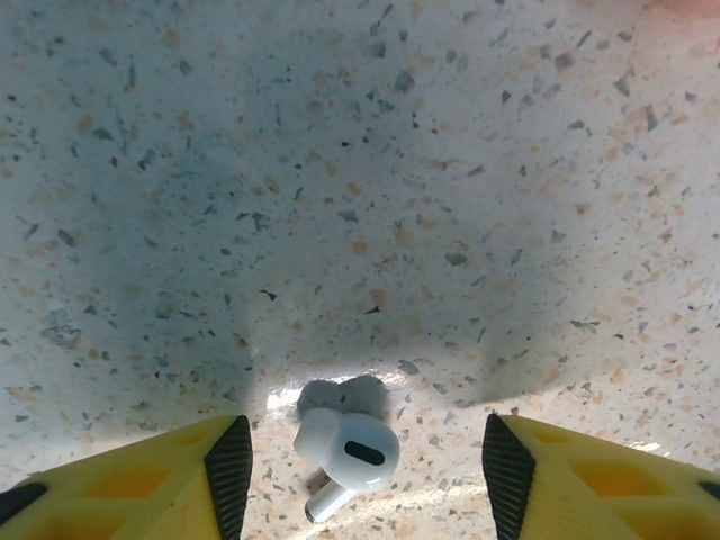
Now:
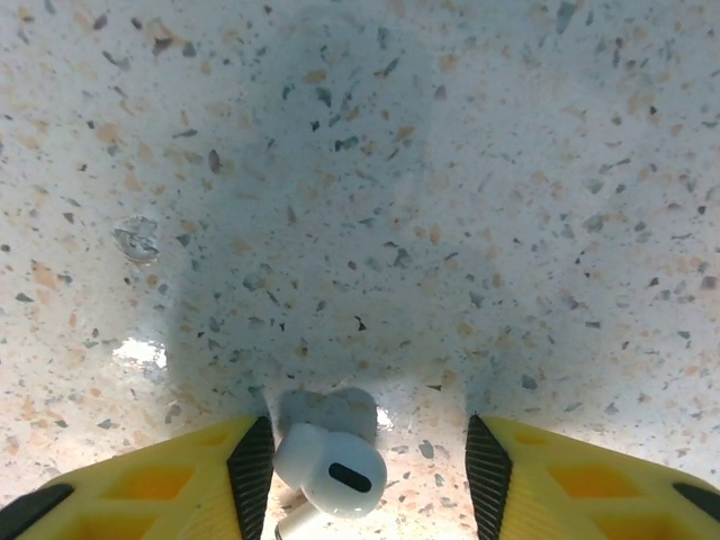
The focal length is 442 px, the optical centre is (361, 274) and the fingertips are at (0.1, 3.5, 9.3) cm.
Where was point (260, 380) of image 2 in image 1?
[227, 385]
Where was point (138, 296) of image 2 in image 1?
[93, 371]
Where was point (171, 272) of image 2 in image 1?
[101, 340]
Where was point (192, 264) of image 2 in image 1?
[111, 325]
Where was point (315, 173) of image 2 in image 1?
[143, 198]
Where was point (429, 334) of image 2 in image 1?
[334, 270]
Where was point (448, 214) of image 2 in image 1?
[269, 161]
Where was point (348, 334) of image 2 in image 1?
[266, 309]
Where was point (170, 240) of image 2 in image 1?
[82, 316]
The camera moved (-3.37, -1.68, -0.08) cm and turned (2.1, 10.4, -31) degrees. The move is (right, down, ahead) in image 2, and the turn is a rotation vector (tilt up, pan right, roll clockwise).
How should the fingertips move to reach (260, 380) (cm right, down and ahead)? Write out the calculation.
In image 1: (227, 385)
Lens distortion: small
With the camera's turn undone = (227, 385) rotated by (-2.1, -10.4, 31) degrees = (88, 296)
Shift in x = 88 - 260 = -172 px
Pixels from centre = 88 - 361 = -273 px
Depth = (focal length × move right - pixels from centre × move ahead) / shift = (442 × (-3.37) - (-273) × (-0.08)) / (-172) = (-1489.54 - 21.84) / (-172) = -1511.38 / (-172) = 8.8 cm
Right of the camera = (x - centre x) × depth / focal length = (260 - 361) × 8.8 / 442 = -2.0 cm
Down from the camera = (y - centre y) × depth / focal length = (380 - 274) × 8.8 / 442 = 2.1 cm
From the fingertips = (right, down, depth) - fingertips = (-2.0, 2.1, 8.8) - (0.1, 3.5, 9.3) = (-2.1, -1.4, -0.5) cm
Between the fingers? maybe
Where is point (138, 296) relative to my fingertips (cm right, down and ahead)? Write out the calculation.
In image 1: (93, 371)
Lens distortion: small
With the camera's turn undone = (93, 371) rotated by (-2.1, -10.4, 31) degrees = (-49, 204)
Shift in x = -49 - 138 = -187 px
Pixels from centre = -49 - 361 = -410 px
Depth = (focal length × move right - pixels from centre × move ahead) / shift = (442 × (-3.37) - (-410) × (-0.08)) / (-187) = (-1489.54 - 32.8) / (-187) = -1522.34 / (-187) = 8.1 cm
Right of the camera = (x - centre x) × depth / focal length = (138 - 361) × 8.1 / 442 = -4.1 cm
Down from the camera = (y - centre y) × depth / focal length = (296 - 274) × 8.1 / 442 = 0.4 cm
From the fingertips = (right, down, depth) - fingertips = (-4.1, 0.4, 8.1) - (0.1, 3.5, 9.3) = (-4.2, -3.1, -1.2) cm
Between the fingers? no
